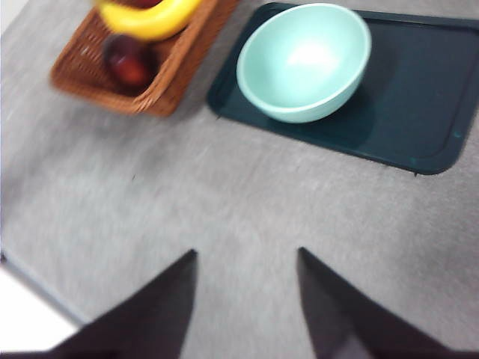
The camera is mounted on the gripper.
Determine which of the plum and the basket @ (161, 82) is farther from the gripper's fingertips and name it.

the plum

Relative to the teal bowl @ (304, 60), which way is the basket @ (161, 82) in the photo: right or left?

left

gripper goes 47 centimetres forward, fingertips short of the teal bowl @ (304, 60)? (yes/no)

no

